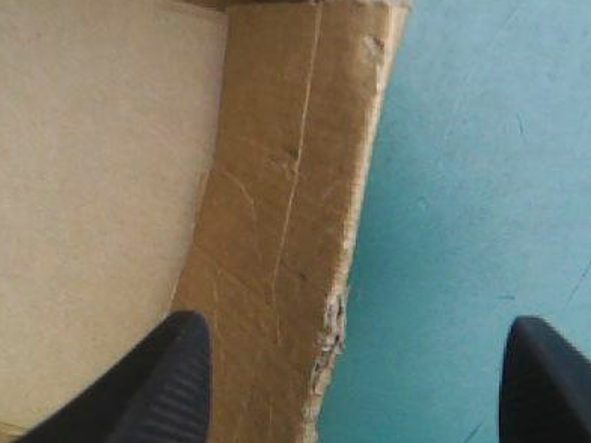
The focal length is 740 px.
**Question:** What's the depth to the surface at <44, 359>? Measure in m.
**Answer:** 0.288 metres

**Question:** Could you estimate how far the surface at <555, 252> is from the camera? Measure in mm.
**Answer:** 276 millimetres

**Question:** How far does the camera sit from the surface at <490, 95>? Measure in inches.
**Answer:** 10.8 inches

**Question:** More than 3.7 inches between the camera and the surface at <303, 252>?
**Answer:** Yes

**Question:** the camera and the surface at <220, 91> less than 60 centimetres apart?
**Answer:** Yes

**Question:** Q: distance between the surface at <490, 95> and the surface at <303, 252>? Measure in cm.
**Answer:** 12.2 centimetres

